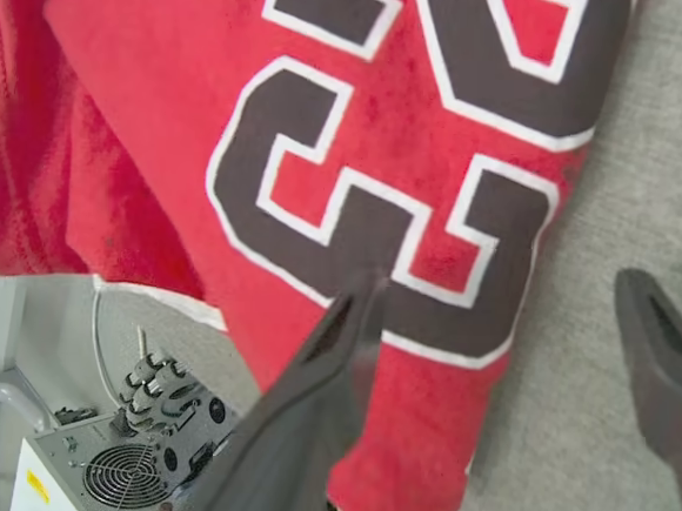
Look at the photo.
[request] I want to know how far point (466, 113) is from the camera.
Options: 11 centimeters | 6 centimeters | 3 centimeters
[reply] 11 centimeters
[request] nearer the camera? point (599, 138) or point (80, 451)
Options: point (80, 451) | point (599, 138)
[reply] point (599, 138)
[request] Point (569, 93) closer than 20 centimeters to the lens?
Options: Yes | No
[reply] Yes
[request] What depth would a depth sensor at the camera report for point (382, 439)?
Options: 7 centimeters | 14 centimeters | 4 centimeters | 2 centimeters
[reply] 14 centimeters
